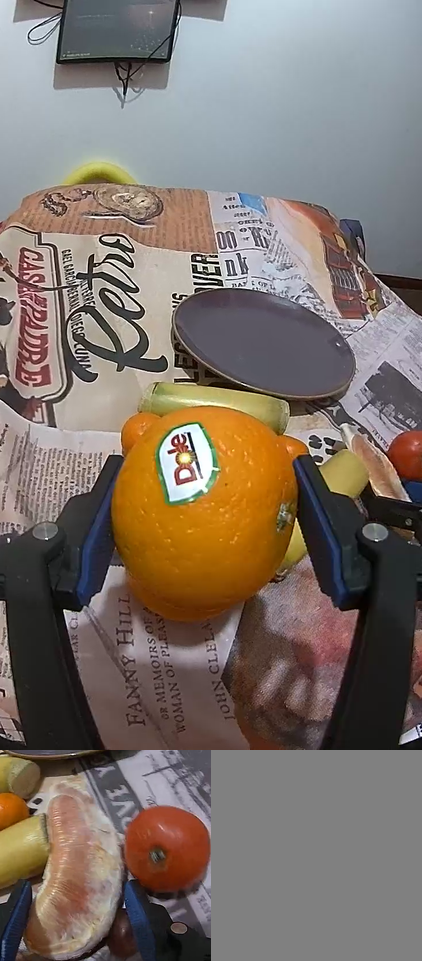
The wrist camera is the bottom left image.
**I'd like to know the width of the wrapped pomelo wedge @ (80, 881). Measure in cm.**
Around 4.2 cm across.

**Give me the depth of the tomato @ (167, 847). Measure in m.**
Looks like 0.099 m.

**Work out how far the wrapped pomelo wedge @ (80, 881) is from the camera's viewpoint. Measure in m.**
0.111 m.

